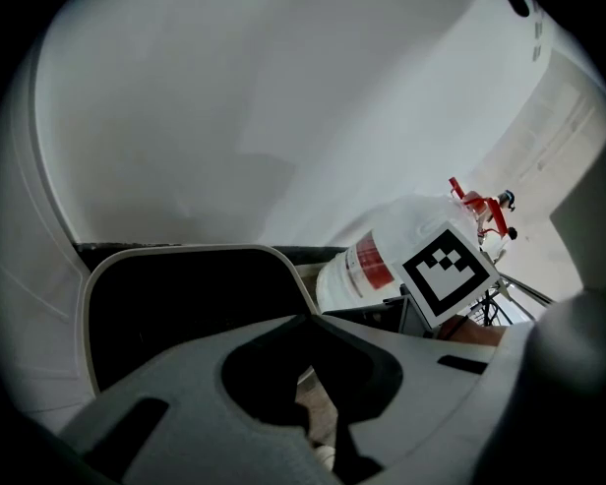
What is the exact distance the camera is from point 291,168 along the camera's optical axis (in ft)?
0.689

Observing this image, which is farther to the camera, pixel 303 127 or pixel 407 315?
pixel 303 127

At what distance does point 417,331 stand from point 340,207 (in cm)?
29.0

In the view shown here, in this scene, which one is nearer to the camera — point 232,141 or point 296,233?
point 232,141

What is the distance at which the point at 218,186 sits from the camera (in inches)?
7.27

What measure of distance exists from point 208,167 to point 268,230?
6.78 inches

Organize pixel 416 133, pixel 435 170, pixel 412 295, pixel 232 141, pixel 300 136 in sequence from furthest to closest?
pixel 435 170
pixel 416 133
pixel 300 136
pixel 232 141
pixel 412 295

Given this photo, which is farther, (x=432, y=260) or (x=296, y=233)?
(x=296, y=233)

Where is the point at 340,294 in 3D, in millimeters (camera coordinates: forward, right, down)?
(376, 100, 139)

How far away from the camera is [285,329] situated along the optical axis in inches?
3.25

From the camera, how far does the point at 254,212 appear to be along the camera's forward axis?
255 millimetres

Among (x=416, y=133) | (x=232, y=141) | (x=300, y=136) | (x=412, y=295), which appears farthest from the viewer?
(x=416, y=133)

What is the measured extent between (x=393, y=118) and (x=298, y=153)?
0.177 meters

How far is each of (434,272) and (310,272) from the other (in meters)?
0.434

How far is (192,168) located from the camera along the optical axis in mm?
148

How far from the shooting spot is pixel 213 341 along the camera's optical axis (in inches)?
2.50

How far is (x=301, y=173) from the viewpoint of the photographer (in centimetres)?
22.5

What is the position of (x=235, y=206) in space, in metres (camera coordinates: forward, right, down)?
(0.224, -0.108, -0.059)

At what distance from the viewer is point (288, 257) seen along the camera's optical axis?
0.430 m

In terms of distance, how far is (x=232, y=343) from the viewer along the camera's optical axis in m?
0.063

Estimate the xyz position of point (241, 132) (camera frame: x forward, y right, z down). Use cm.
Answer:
(14.2, -7.1, -12.7)

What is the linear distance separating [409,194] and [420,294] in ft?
1.483

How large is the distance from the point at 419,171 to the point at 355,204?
22.7cm
